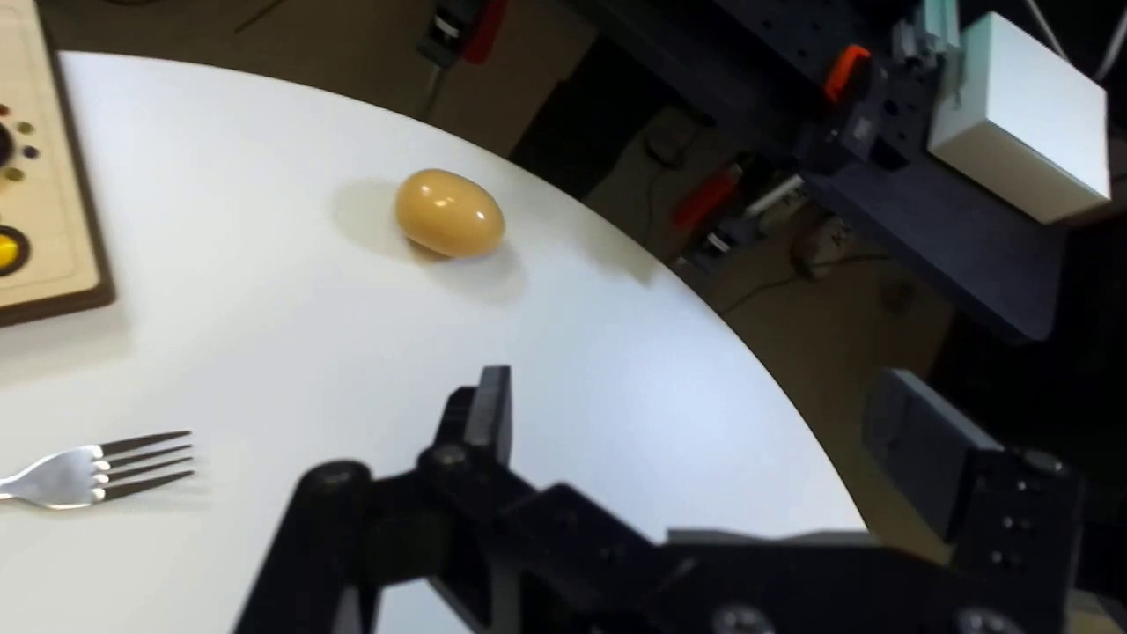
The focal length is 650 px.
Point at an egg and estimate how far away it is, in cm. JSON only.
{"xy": [447, 212], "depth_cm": 34.7}
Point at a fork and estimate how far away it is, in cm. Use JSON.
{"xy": [64, 481], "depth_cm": 28.4}
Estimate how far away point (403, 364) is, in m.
0.35
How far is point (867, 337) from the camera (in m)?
1.48
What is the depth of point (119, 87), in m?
0.34
